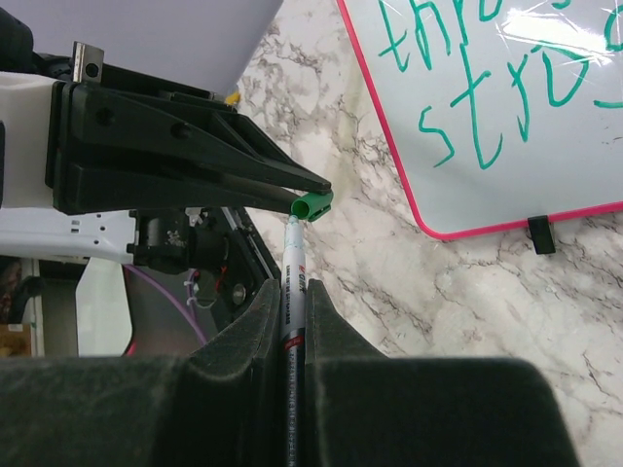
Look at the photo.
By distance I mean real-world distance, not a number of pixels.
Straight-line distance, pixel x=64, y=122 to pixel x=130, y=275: 0.718 m.
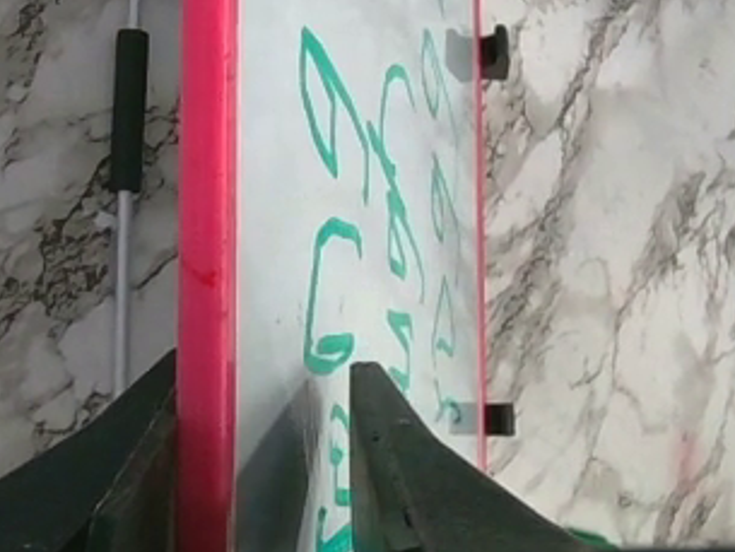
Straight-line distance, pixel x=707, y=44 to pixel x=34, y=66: 0.439 m.
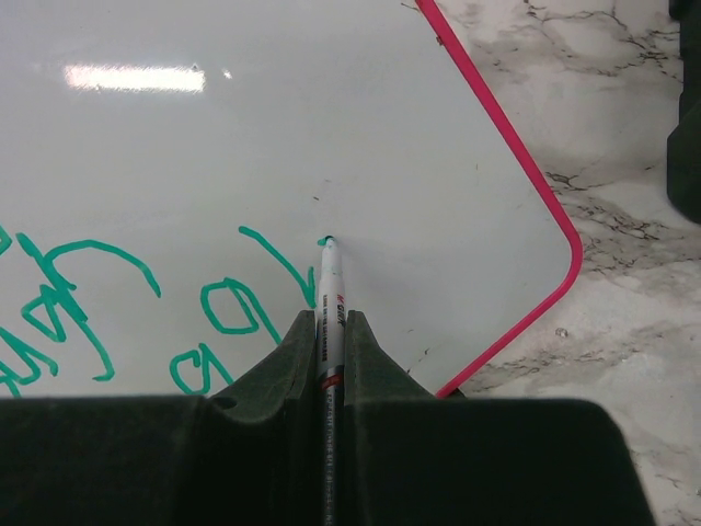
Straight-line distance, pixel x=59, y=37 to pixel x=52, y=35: 0.002 m.
